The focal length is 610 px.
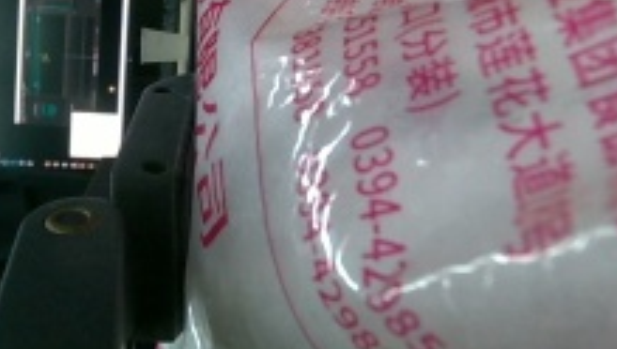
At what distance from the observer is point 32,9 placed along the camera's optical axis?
5.345 ft

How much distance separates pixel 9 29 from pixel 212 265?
1.80 metres

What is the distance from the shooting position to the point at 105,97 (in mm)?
1712

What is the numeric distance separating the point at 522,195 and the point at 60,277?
51 millimetres

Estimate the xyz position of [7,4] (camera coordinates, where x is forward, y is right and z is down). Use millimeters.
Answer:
(1614, -849, -478)

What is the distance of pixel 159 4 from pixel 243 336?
1737 millimetres

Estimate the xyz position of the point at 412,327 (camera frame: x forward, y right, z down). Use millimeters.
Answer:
(71, 11, 17)

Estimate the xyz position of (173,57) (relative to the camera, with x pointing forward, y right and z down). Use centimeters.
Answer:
(127.2, -29.0, -25.0)

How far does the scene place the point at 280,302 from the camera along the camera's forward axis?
0.255 feet

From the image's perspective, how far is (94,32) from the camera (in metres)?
1.67

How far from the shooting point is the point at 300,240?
7.6 cm

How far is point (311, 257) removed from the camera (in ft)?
0.25

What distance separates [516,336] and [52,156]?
71.97 inches

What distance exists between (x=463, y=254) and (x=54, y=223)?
50 millimetres

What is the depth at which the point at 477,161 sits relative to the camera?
0.07 meters

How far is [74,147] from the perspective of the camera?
68.10 inches

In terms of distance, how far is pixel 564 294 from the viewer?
0.216 feet

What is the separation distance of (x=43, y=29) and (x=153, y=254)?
1.77 m
